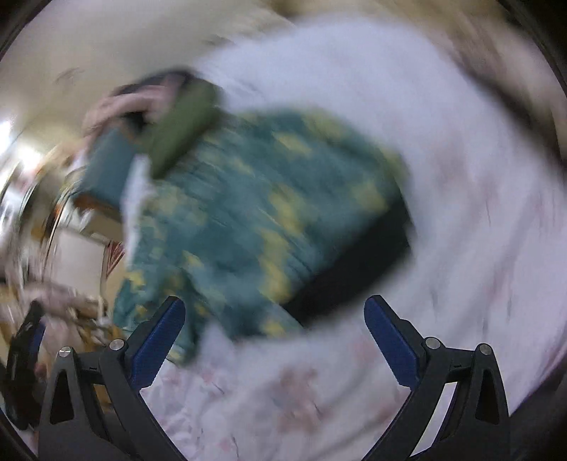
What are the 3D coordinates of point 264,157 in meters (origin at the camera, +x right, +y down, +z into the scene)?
(-0.015, -0.113, 0.303)

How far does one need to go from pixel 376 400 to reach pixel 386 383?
0.060 feet

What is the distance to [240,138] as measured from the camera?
0.348 metres

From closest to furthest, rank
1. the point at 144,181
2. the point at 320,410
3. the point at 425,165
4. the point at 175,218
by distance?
the point at 320,410 → the point at 425,165 → the point at 175,218 → the point at 144,181

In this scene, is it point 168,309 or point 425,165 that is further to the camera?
point 425,165

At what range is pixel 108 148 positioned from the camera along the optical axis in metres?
0.570

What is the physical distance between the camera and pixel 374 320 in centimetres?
9.6

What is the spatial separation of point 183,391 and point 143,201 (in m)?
0.497

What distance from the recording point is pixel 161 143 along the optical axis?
1.556ft

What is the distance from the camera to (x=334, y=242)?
0.641 ft

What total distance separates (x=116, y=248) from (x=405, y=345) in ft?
8.656

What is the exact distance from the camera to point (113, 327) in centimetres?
113.4

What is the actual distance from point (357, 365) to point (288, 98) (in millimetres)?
418

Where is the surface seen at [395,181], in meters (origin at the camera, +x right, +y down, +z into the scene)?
(0.107, -0.048, 0.169)

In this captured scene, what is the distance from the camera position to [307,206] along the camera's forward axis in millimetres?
234

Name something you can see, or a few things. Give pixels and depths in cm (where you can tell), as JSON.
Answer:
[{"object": "folded olive garment", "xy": [177, 124], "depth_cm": 44.9}, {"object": "floral bedsheet", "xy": [461, 177]}]

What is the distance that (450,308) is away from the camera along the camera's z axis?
0.421ft

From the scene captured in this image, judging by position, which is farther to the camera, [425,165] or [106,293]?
[106,293]
